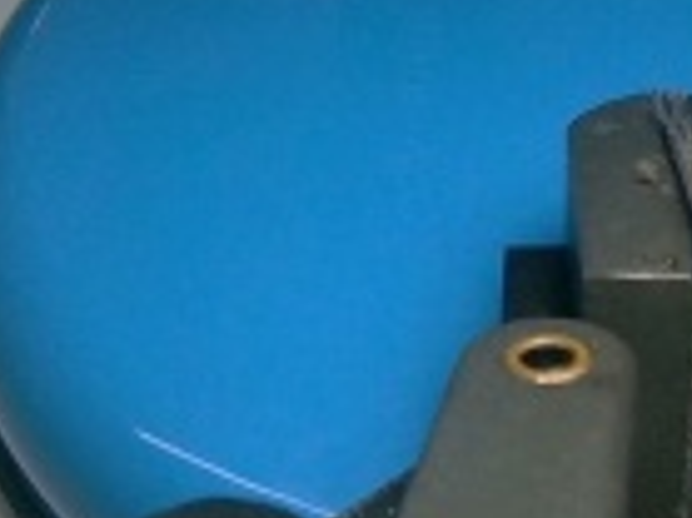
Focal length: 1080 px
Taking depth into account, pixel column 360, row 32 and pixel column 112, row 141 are 3.2 cm apart.
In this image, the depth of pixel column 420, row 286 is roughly 11.2 cm.
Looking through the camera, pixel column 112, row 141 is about 12.5 cm away.
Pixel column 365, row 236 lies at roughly 11.6 cm from the camera.
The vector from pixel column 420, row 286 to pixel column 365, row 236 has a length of 0.8 cm.
